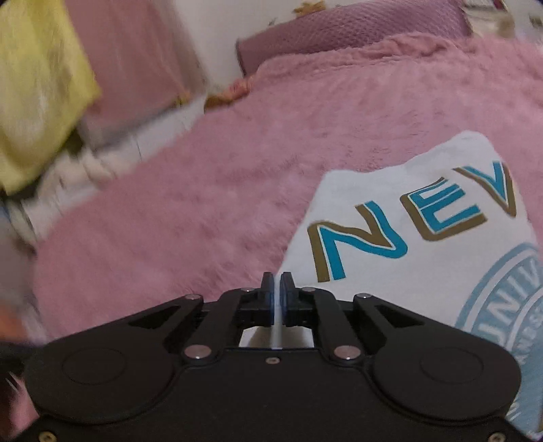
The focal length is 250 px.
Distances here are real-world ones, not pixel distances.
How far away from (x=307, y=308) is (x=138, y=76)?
5.703 ft

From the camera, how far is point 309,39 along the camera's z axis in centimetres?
152.2

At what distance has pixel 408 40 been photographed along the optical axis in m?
1.035

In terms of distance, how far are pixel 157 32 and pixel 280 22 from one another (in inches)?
41.17

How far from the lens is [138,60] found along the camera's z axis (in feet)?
3.987

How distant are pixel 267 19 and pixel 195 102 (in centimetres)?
106.0

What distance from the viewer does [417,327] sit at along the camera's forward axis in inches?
2.47

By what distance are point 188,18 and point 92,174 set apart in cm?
155.2

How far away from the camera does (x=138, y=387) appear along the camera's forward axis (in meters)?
0.040

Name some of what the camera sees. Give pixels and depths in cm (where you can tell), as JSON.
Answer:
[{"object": "purple pillow", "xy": [356, 34], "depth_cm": 133.2}, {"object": "fluffy pink blanket", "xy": [237, 177]}, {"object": "white T-shirt", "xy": [424, 245]}]

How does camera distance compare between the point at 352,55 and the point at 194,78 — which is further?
the point at 194,78

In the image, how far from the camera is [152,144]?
1292mm

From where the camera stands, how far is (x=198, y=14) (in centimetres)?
154.8

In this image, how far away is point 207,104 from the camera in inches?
62.75

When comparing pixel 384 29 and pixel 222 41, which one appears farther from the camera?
pixel 222 41

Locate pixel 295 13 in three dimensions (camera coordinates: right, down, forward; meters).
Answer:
(0.183, -1.763, 1.582)

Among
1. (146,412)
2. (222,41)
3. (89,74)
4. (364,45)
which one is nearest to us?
(146,412)

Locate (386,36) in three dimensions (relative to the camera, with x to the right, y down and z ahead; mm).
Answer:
(754, -1242, 1220)
